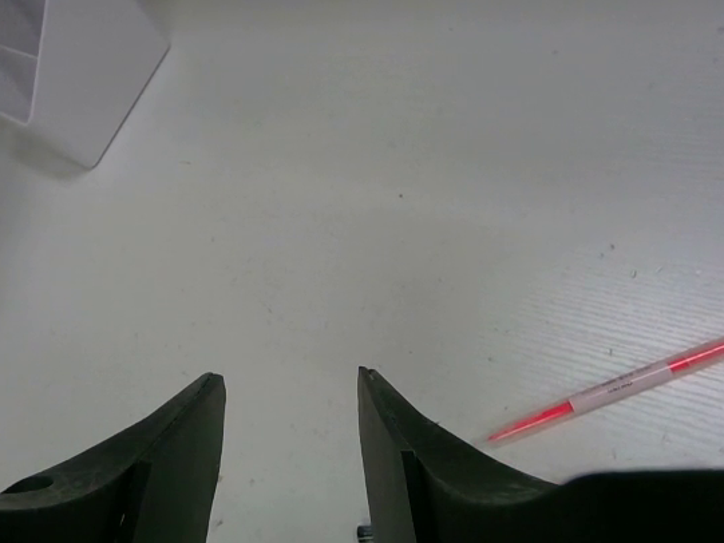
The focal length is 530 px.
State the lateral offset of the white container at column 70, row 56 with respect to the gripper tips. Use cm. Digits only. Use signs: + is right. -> -18.2
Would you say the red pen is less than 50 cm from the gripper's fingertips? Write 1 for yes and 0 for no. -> 1
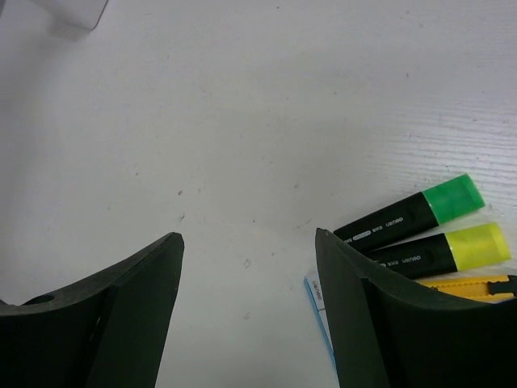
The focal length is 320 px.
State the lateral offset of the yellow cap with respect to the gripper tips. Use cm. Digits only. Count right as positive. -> +15.1
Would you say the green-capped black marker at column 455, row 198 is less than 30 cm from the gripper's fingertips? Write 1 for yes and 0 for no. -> 1
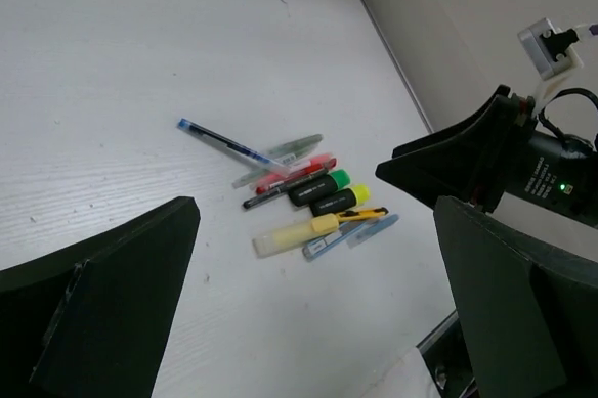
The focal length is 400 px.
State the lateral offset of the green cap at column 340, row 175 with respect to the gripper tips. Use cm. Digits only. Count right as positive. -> +2.1
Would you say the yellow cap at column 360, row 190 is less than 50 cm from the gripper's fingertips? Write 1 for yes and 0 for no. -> 1
